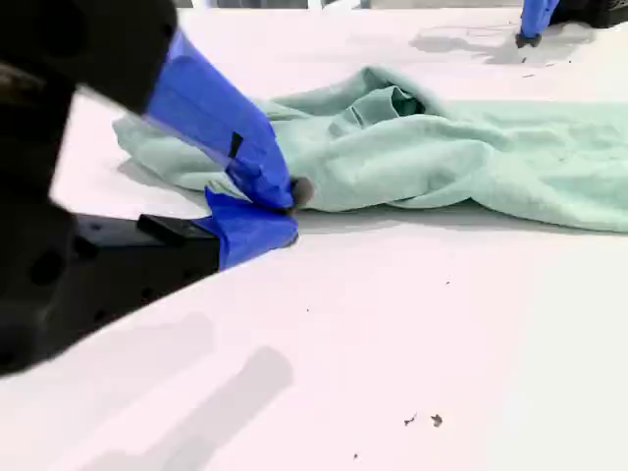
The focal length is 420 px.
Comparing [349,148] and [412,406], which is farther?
[349,148]

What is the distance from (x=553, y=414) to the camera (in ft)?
0.424

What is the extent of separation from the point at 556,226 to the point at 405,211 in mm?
73

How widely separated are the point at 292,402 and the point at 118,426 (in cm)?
5.5

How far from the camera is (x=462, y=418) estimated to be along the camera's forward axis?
0.130 metres

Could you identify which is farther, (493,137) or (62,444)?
(493,137)

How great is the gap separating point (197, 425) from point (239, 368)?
0.075 feet

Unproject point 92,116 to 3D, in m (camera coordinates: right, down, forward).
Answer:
(-0.223, -0.112, 0.396)

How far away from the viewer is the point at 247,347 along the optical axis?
0.518 ft

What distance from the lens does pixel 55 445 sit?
0.132 metres

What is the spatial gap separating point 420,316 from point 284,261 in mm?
70

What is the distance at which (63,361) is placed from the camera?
0.522 feet

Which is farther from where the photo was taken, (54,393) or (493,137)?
(493,137)

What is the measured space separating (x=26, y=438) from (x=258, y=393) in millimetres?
71

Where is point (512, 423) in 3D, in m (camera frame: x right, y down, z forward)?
(0.052, 0.064, 0.128)

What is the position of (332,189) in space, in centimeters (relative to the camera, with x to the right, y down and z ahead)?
(-0.2, -2.1, 21.4)

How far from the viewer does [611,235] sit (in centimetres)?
19.8

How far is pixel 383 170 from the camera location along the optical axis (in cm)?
21.3

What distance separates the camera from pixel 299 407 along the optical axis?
5.37 inches

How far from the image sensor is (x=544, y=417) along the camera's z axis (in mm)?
129

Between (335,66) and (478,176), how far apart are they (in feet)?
1.153
